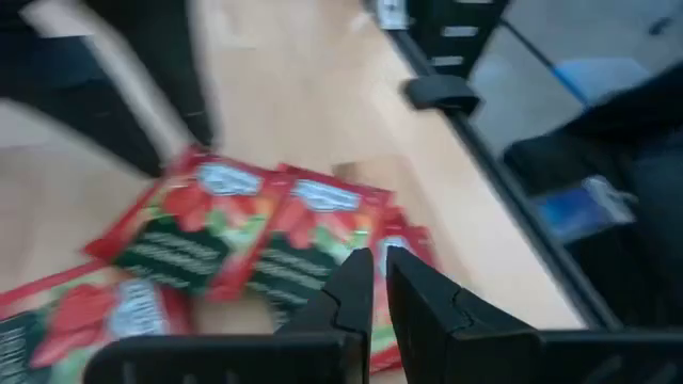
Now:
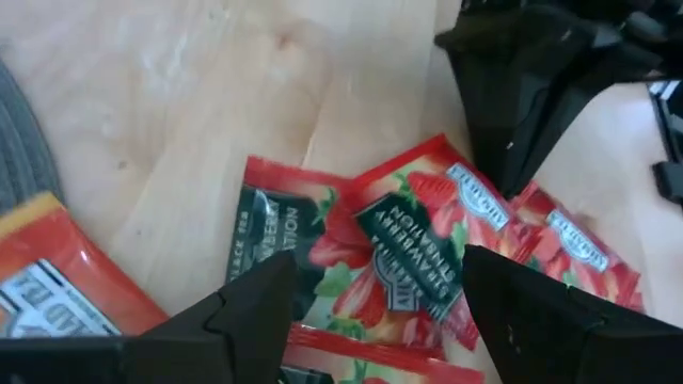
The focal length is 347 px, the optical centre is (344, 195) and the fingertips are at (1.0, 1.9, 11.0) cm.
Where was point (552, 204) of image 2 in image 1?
[299, 175]
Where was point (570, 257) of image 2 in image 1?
[318, 213]
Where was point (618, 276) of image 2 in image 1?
[376, 205]
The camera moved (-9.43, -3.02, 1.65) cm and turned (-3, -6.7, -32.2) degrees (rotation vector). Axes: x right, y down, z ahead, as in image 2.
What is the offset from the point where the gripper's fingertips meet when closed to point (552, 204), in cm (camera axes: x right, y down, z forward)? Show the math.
In image 1: (299, 175)
Lens distortion: small
Corrected for the turn = (299, 175) rotated by (3, 6.7, 32.2) degrees = (360, 148)
Disparity in x = 360 - 552 = -192 px
Pixels from centre = 360 - 344 = 16 px
Depth = (focal length · move right - pixels from centre · move ahead) / disparity = (347 · (-9.43) - 16 · 1.65) / (-192) = (-3272.21 - 26.4) / (-192) = -3298.61 / (-192) = 17.2 cm
Right of the camera = (x - centre x) · depth / focal length = (552 - 344) · 17.2 / 347 = 10.3 cm
Down from the camera = (y - centre y) · depth / focal length = (204 - 195) · 17.2 / 347 = 0.4 cm
From the fingertips = (right, down, depth) - fingertips = (10.3, 0.4, 17.2) - (1.0, 1.9, 11.0) = (9.3, -1.5, 6.2) cm
Between the fingers? no
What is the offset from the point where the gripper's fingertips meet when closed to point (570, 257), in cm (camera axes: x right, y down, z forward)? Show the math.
In image 1: (318, 213)
Lens distortion: small
Corrected for the turn = (318, 213) rotated by (3, 6.7, 32.2) degrees = (356, 190)
Disparity in x = 356 - 570 = -214 px
Pixels from centre = 356 - 344 = 12 px
Depth = (focal length · move right - pixels from centre · move ahead) / disparity = (347 · (-9.43) - 12 · 1.65) / (-214) = (-3272.21 - 19.8) / (-214) = -3292.01 / (-214) = 15.4 cm
Right of the camera ≈ 10.2 cm
Down from the camera ≈ 2.8 cm
From the fingertips = (right, down, depth) - fingertips = (10.2, 2.8, 15.4) - (1.0, 1.9, 11.0) = (9.2, 0.9, 4.4) cm
Between the fingers? no
